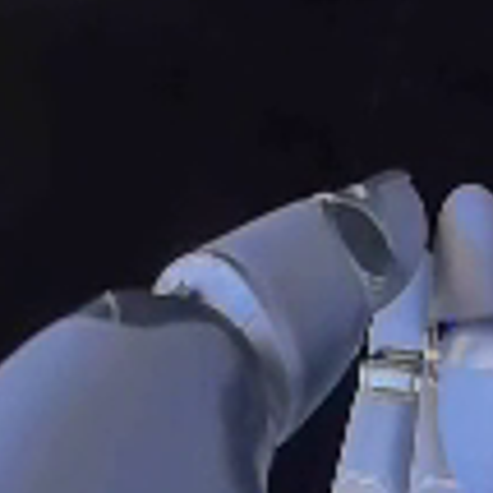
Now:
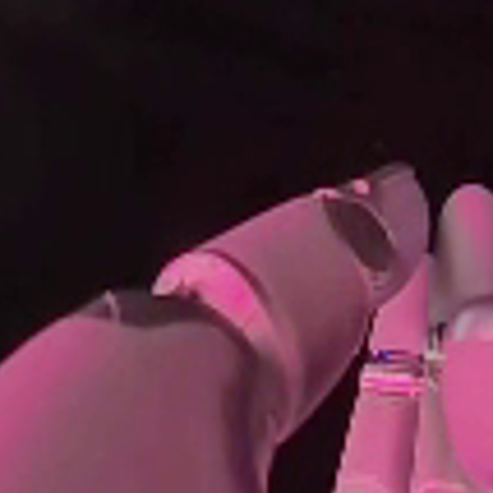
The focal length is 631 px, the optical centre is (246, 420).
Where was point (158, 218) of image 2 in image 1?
[175, 165]
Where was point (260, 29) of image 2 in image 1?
out of view
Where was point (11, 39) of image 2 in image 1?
out of view
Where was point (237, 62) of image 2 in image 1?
[255, 0]
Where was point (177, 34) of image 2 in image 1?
out of view
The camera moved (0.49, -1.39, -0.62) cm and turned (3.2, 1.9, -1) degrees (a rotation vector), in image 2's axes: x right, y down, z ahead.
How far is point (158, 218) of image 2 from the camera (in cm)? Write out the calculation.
Same point in image 1: (175, 165)
Lens distortion: too large to triangulate
Depth ≈ 65.1 cm
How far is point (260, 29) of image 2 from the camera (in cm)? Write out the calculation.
Same point in image 1: out of view, so can't triangulate
Depth ≈ 67.1 cm
